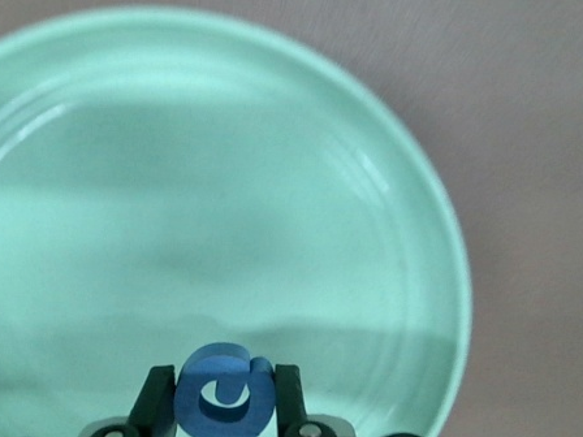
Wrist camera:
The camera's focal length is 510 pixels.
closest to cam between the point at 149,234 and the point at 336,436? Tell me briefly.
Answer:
Going with the point at 336,436.
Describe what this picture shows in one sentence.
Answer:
A gripper holds a small blue curved object over a mint green plate on a greyish-brown surface.
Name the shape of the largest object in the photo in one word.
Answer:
Round
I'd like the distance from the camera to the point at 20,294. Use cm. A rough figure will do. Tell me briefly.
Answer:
Around 17cm.
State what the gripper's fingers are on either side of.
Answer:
A blue curved object
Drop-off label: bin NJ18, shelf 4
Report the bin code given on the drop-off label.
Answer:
The bin code is NJ18.
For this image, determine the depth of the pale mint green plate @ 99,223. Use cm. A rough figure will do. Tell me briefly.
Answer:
It's about 17cm away.
